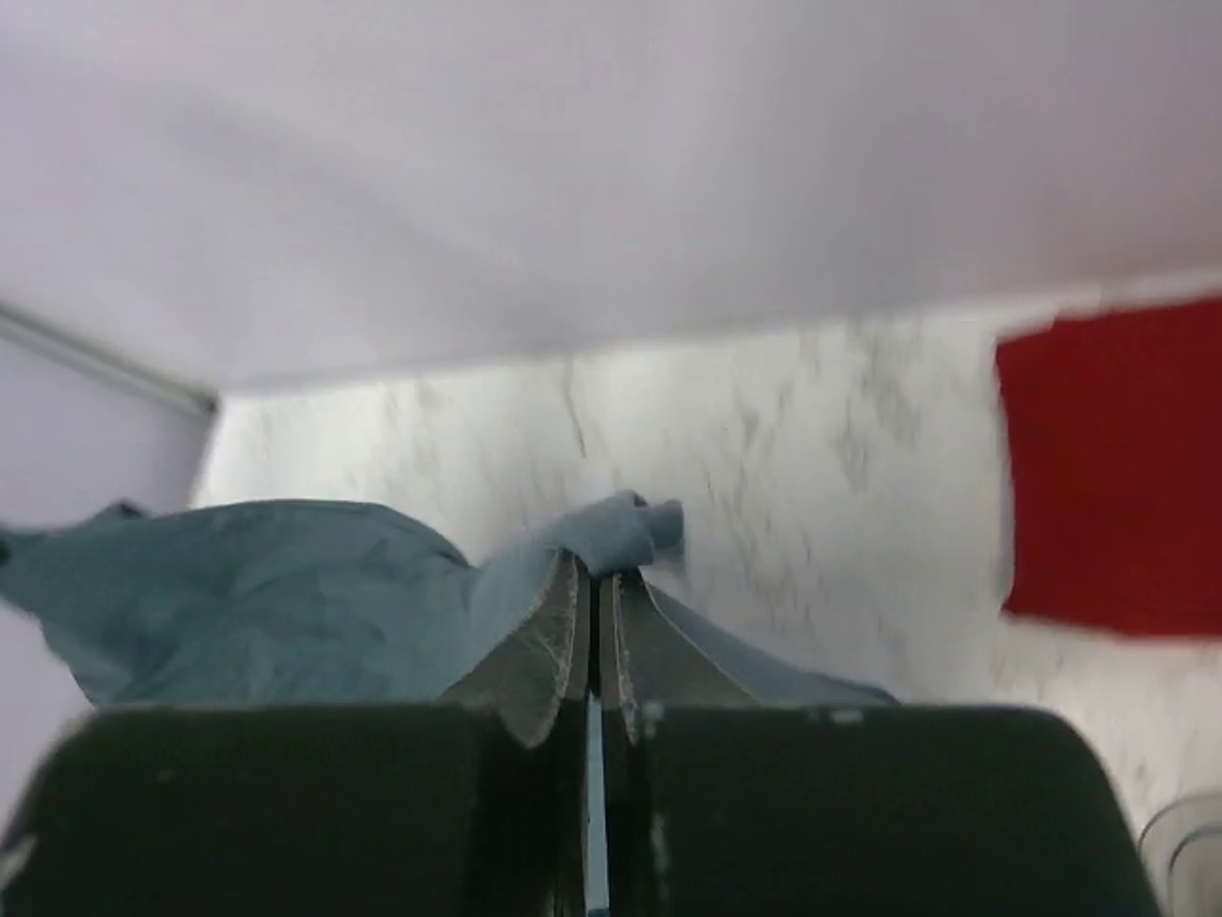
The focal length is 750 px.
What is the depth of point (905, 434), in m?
0.534
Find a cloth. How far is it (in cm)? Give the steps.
Position in the image: (1110, 396)
Edge pixels: (1109, 314), (1109, 629)
Apparent span = 629 − 314 = 315 px
Real span ≈ 18.5 cm
Distance from the camera = focal length × real span ÷ apparent span = 750 × 18.5 ÷ 315 = 44.0 cm
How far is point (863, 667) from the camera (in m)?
0.495
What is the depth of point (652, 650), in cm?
9.3
